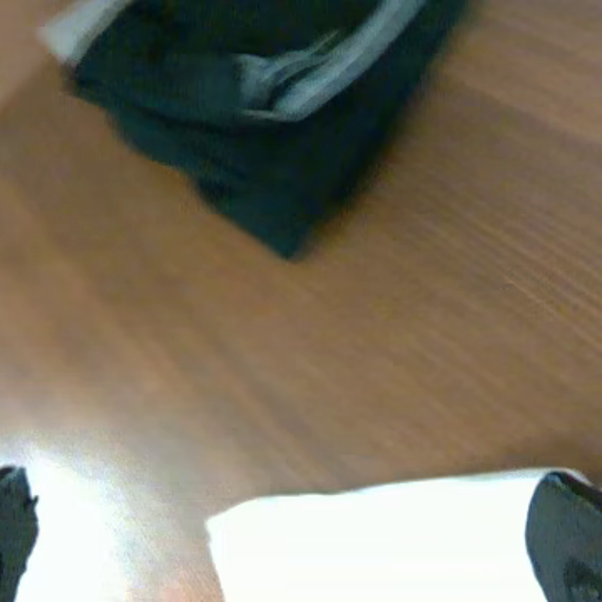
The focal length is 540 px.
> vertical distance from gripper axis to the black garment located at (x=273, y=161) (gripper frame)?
Up 0.5 cm.
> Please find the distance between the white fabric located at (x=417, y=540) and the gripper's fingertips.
19.6 cm.
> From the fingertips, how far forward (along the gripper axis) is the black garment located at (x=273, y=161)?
29.4 cm.
